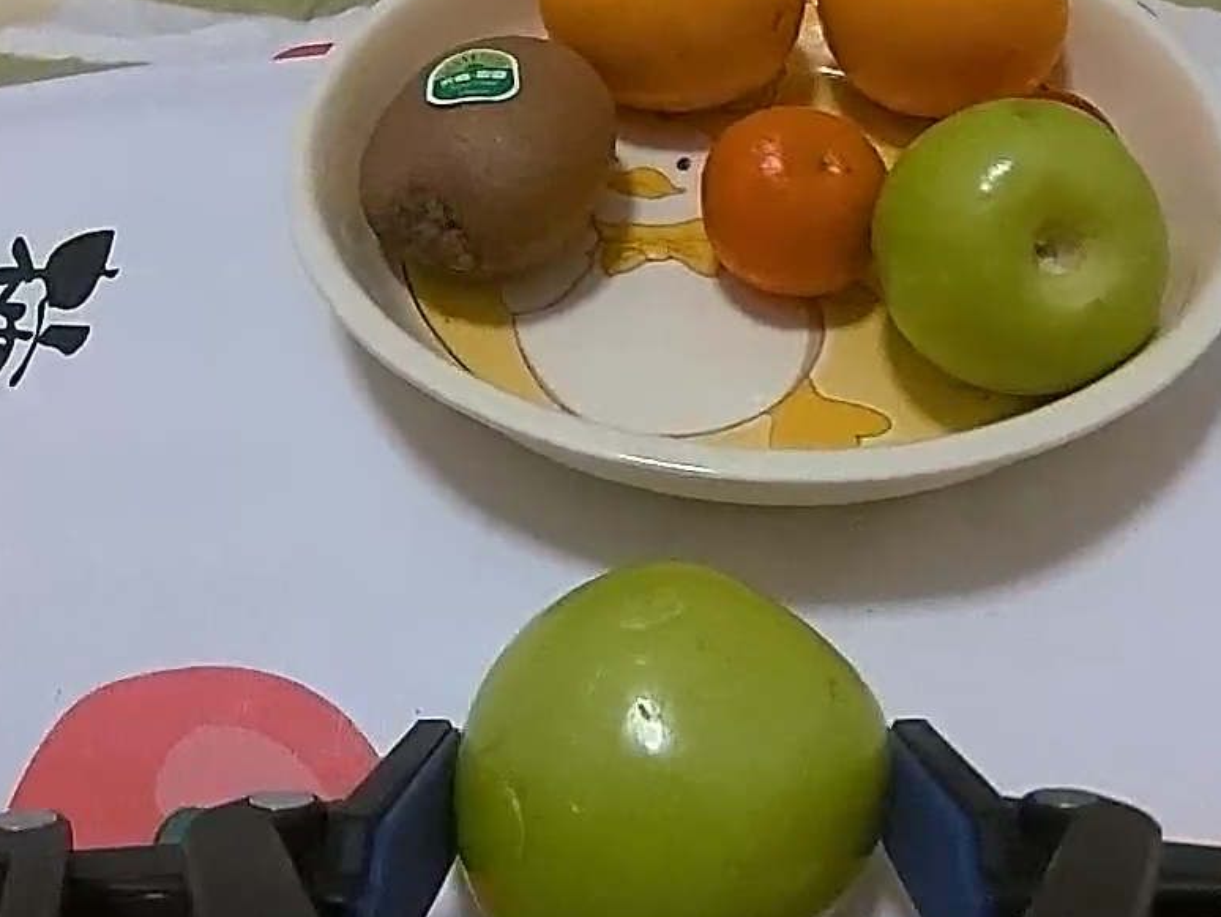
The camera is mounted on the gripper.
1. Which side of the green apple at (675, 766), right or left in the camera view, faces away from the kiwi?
right
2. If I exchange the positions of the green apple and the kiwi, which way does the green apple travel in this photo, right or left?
left
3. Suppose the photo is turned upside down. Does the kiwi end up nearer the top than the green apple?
no
